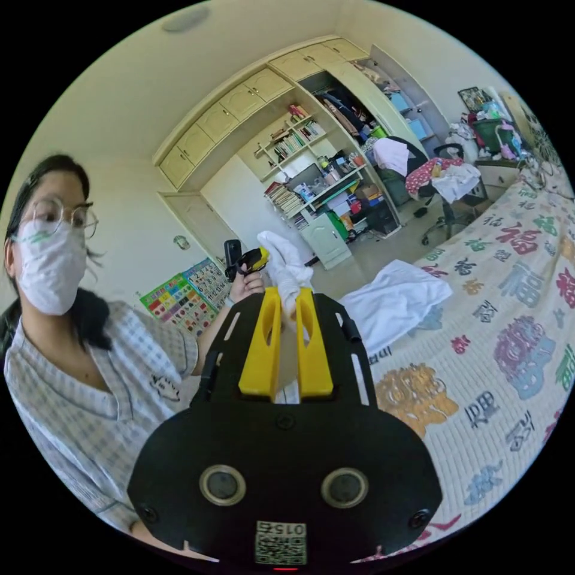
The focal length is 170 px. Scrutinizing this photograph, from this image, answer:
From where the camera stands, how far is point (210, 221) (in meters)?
2.156

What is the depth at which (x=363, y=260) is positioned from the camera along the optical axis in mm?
1735

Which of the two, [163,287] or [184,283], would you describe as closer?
[163,287]

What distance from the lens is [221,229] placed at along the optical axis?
230.4cm

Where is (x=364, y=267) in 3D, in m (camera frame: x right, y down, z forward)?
(0.814, -0.237, 1.617)

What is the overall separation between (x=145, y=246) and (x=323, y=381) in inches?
63.62

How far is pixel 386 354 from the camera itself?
358 millimetres

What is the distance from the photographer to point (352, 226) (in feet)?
6.722

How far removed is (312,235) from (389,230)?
3.095 feet

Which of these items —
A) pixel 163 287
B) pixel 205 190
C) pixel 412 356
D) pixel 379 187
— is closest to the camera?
pixel 412 356

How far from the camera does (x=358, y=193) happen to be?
1.777 m

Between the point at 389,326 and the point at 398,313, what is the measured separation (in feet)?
0.154

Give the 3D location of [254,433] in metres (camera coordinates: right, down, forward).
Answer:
(-0.009, 0.044, 0.040)

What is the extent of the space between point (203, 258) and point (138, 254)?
2.407 ft

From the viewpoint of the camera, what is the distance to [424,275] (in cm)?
40.0

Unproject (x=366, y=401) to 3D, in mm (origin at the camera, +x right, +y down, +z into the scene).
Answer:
(32, 43, 53)

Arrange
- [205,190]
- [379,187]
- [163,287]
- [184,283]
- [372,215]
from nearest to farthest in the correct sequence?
[163,287], [184,283], [379,187], [372,215], [205,190]

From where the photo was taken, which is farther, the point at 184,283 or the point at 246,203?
the point at 246,203

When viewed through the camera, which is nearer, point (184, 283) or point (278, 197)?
point (184, 283)

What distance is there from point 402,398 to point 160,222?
2052 mm

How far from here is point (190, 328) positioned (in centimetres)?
114.0

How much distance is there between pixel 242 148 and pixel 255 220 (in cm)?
113.4

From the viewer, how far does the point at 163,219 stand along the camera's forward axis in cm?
139.4
